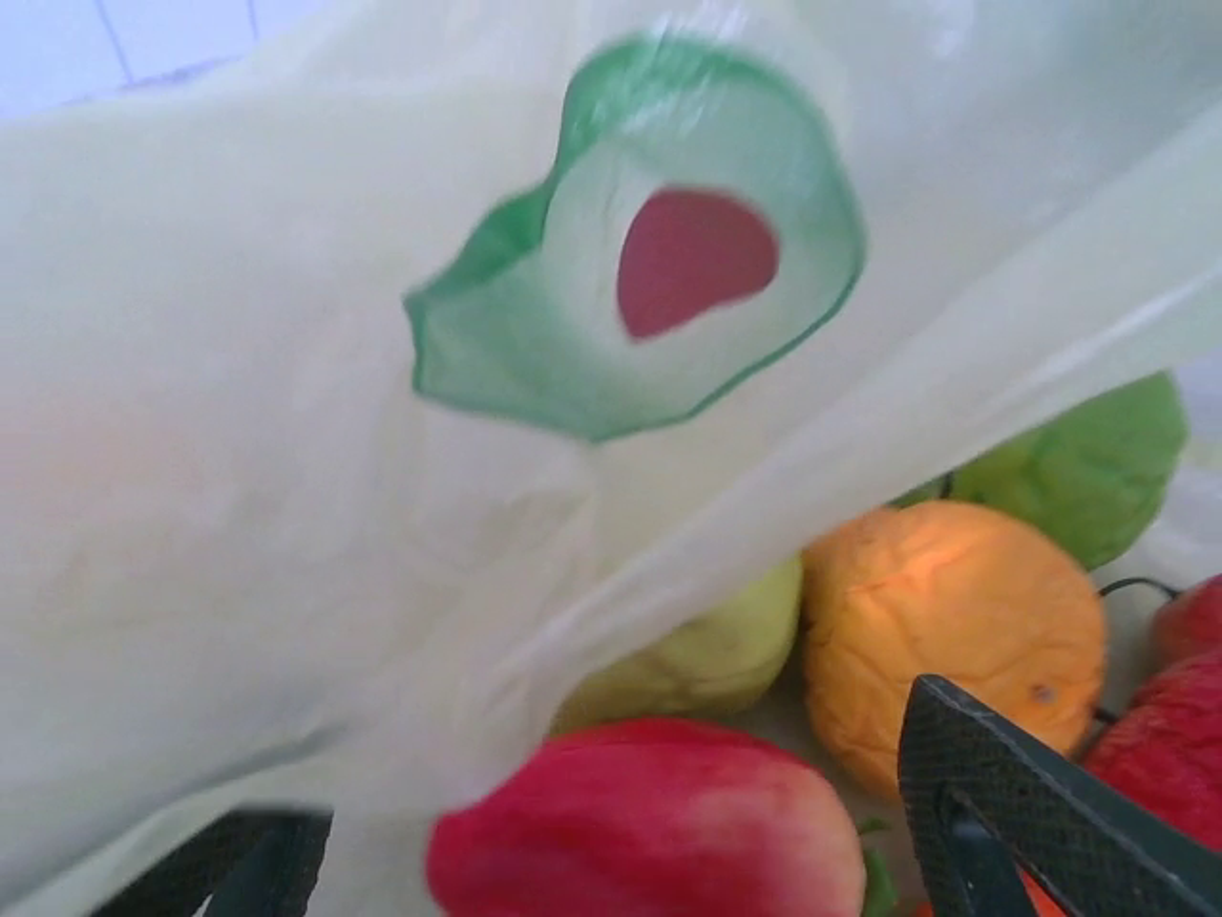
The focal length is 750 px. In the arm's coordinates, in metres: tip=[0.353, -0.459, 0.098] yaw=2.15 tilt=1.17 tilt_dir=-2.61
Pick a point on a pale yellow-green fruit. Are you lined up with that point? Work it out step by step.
Pale yellow-green fruit: pixel (718, 650)
Spot straight below the gripper: (595, 805)
Offset right in the image ≈ 0.025 m
Offset up in the image ≈ 0.030 m
Image right, in the arm's axes = (cos(yaw), sin(yaw)) = (cos(2.15), sin(2.15)) = (-0.547, 0.837)
Image up, in the arm's axes = (-sin(yaw), cos(yaw)) = (-0.837, -0.547)
Move = offset right · image right + offset up · image up = 0.025 · (-0.547, 0.837) + 0.030 · (-0.837, -0.547) = (-0.039, 0.005) m
New position = tip + move = (0.353, -0.459) + (-0.039, 0.005) = (0.314, -0.454) m
Distance to move = √((-0.039)² + 0.005²) = 0.039 m
Lined up (within 0.02 m)? 0.039 ≥ 0.02, so no
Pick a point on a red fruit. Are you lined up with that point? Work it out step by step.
Red fruit: pixel (650, 841)
Spot straight below the gripper: (595, 805)
Offset right in the image ≈ 0.009 m
Offset up in the image ≈ -0.006 m
Image right, in the arm's axes = (cos(yaw), sin(yaw)) = (cos(2.15), sin(2.15)) = (-0.547, 0.837)
Image up, in the arm's axes = (-sin(yaw), cos(yaw)) = (-0.837, -0.547)
Move = offset right · image right + offset up · image up = 0.009 · (-0.547, 0.837) + (-0.006) · (-0.837, -0.547) = (0.000, 0.011) m
New position = tip + move = (0.353, -0.459) + (0.000, 0.011) = (0.353, -0.448) m
Distance to move = √(0.000² + 0.011²) = 0.011 m
Lined up (within 0.02 m)? 0.011 < 0.02, so yes
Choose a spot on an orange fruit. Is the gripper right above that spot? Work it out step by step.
Orange fruit: pixel (948, 642)
Spot straight below the gripper: (595, 805)
Offset right in the image ≈ 0.068 m
Offset up in the image ≈ 0.029 m
Image right, in the arm's axes = (cos(yaw), sin(yaw)) = (cos(2.15), sin(2.15)) = (-0.547, 0.837)
Image up, in the arm's axes = (-sin(yaw), cos(yaw)) = (-0.837, -0.547)
Move = offset right · image right + offset up · image up = 0.068 · (-0.547, 0.837) + 0.029 · (-0.837, -0.547) = (-0.061, 0.041) m
New position = tip + move = (0.353, -0.459) + (-0.061, 0.041) = (0.292, -0.418) m
Distance to move = √((-0.061)² + 0.041²) = 0.073 m
Lined up (within 0.02 m)? 0.073 ≥ 0.02, so no
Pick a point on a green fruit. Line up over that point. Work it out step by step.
Green fruit: pixel (1089, 469)
Spot straight below the gripper: (595, 805)
Offset right in the image ≈ 0.113 m
Offset up in the image ≈ 0.072 m
Image right, in the arm's axes = (cos(yaw), sin(yaw)) = (cos(2.15), sin(2.15)) = (-0.547, 0.837)
Image up, in the arm's axes = (-sin(yaw), cos(yaw)) = (-0.837, -0.547)
Move = offset right · image right + offset up · image up = 0.113 · (-0.547, 0.837) + 0.072 · (-0.837, -0.547) = (-0.122, 0.055) m
New position = tip + move = (0.353, -0.459) + (-0.122, 0.055) = (0.231, -0.404) m
Distance to move = √((-0.122)² + 0.055²) = 0.134 m
Already lined up (within 0.02 m)? 0.134 ≥ 0.02, so no
